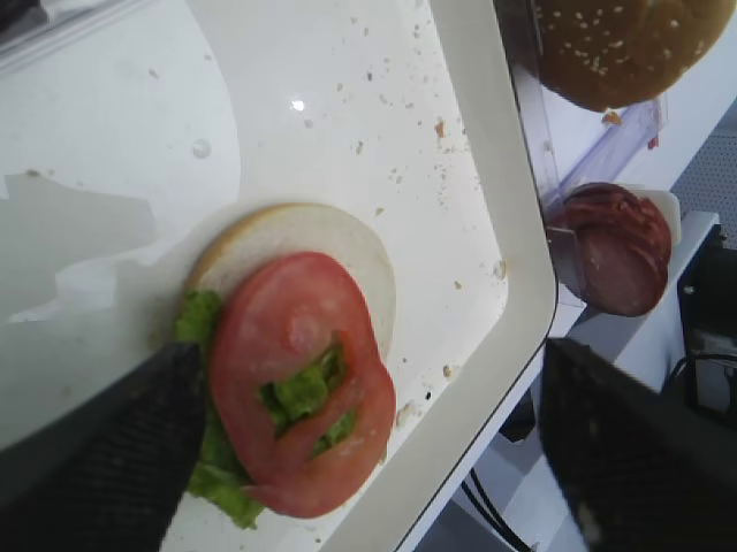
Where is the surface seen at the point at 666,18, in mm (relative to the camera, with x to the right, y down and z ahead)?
(106, -82, 203)

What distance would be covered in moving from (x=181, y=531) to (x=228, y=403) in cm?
6.6

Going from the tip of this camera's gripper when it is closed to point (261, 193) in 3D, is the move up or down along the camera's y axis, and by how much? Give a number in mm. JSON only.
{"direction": "up", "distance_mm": 47}

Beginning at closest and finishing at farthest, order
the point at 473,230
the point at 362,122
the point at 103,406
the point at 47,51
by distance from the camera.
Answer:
1. the point at 103,406
2. the point at 47,51
3. the point at 362,122
4. the point at 473,230

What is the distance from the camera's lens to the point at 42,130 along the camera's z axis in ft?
0.467

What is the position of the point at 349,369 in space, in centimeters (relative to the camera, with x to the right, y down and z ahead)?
(-0.7, 4.0, 18.8)

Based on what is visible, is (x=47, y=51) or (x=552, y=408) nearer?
(x=552, y=408)

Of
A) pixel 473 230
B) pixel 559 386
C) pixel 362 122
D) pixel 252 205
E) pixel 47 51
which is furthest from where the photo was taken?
pixel 473 230

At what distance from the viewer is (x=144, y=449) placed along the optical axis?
0.093 metres

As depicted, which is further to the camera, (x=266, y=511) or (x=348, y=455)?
(x=266, y=511)

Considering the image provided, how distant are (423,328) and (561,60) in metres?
0.130

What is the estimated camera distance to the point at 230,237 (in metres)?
0.172

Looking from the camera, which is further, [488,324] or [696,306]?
[696,306]

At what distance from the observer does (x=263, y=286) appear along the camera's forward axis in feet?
0.539

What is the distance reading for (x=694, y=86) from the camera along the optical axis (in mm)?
449

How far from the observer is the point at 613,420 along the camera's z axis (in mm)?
91

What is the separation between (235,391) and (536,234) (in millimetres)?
178

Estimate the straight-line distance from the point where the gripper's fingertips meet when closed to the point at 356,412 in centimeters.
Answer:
7.4

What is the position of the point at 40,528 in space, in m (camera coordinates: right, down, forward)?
(-0.037, 0.032, 0.064)

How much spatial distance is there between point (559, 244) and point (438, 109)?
0.339 ft

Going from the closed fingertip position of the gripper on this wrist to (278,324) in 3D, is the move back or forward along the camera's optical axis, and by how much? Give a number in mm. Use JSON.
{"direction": "forward", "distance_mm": 44}

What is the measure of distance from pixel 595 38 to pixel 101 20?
17.2 cm

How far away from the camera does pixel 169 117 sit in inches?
6.44

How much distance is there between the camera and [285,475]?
6.82 inches

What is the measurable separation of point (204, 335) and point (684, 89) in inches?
16.63

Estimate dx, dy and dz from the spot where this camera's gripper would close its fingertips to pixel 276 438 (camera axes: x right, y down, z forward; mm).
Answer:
(-29, 29, 49)

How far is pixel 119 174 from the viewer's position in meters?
0.157
